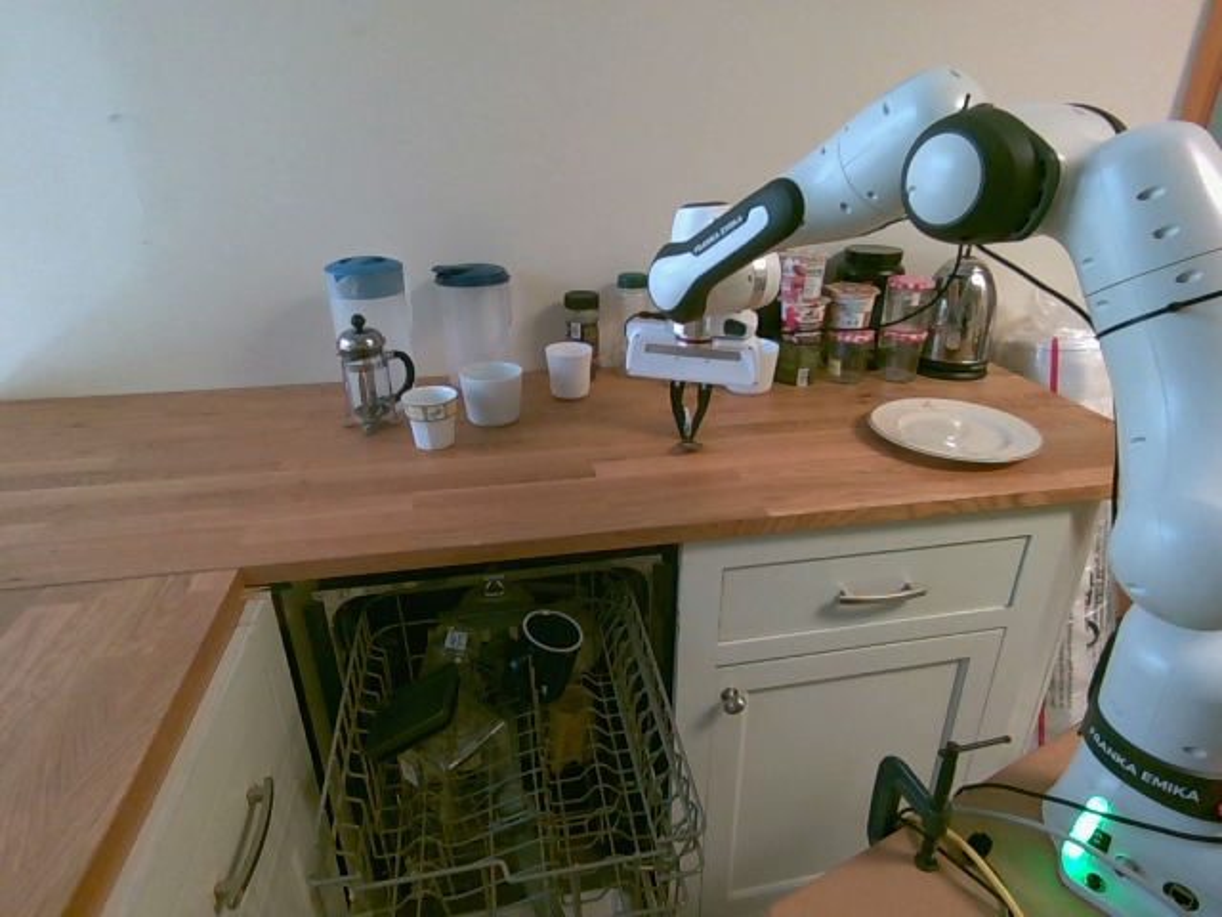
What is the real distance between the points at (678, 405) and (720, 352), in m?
0.109
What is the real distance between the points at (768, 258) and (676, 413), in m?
0.291
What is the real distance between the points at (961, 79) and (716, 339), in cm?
46.9
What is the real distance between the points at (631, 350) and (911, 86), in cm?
53.4
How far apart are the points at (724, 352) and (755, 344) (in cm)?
4.6
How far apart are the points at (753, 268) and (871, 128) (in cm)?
25.3
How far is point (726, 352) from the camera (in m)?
1.099
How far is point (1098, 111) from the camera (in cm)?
63.6
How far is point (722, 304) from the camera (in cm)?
94.7
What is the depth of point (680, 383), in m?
1.143
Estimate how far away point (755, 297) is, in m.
0.968
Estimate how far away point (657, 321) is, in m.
1.119
